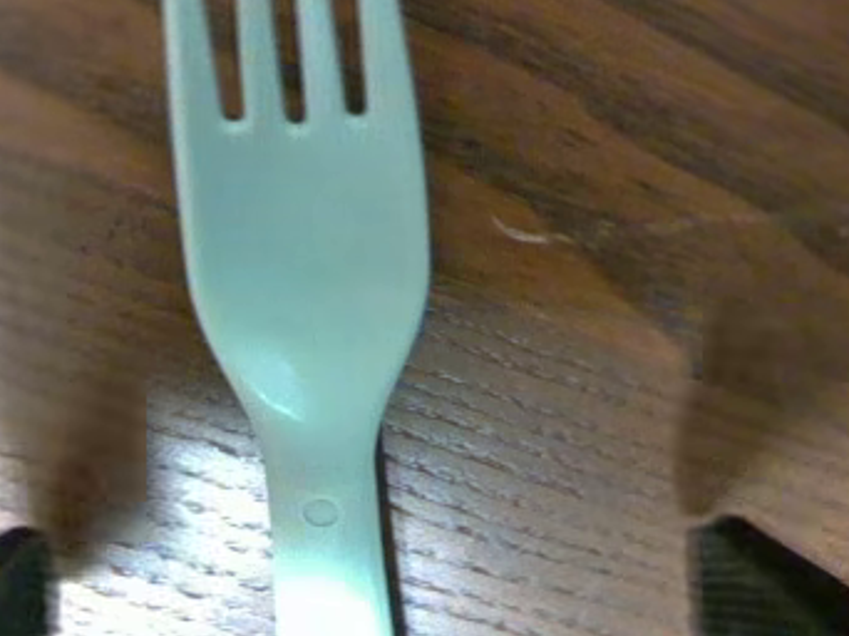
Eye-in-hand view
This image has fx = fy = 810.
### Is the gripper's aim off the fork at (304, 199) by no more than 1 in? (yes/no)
No.

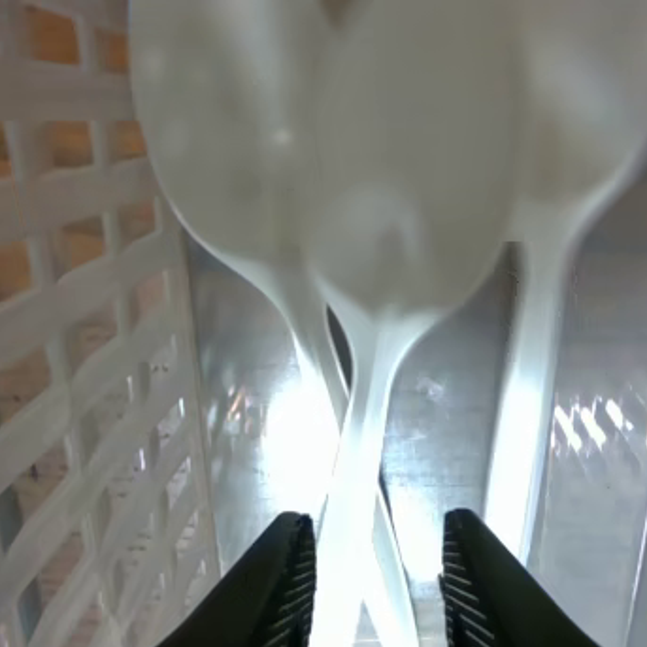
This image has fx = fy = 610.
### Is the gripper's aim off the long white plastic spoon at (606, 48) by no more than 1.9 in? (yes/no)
No.

